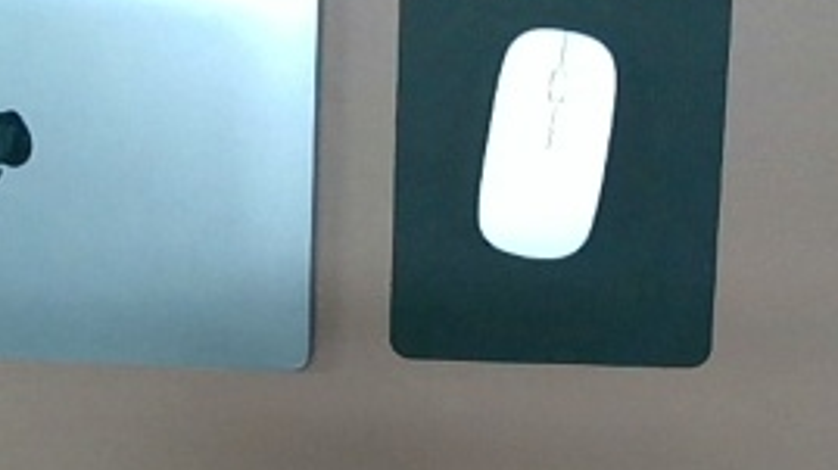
Looking at the picture, what's the actual width of the white mouse located at 556,76? Use m. Answer in JSON.
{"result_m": 0.057}
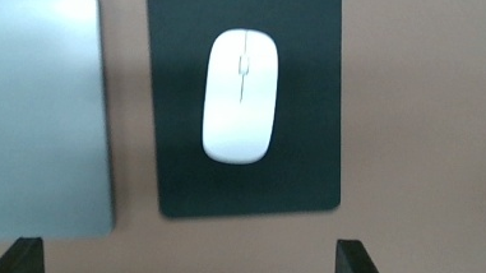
Looking at the picture, what's the actual width of the mouse located at 241,68? Use m. Answer in JSON.
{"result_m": 0.062}
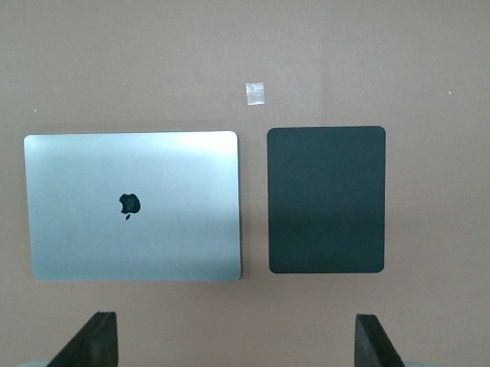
Looking at the picture, what's the actual width of the silver laptop located at 128,207? Use m. Answer in JSON.
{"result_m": 0.210}
